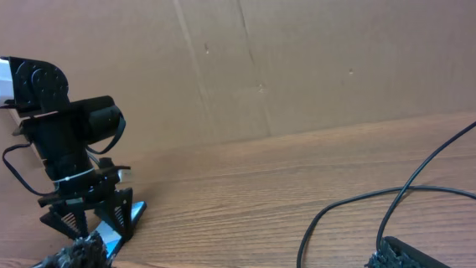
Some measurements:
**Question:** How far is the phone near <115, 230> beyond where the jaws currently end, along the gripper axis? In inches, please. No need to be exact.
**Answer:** 10

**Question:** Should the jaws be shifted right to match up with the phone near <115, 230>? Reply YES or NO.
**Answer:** NO

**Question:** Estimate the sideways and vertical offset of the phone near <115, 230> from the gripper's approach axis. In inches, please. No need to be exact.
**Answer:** left: 8; down: 8

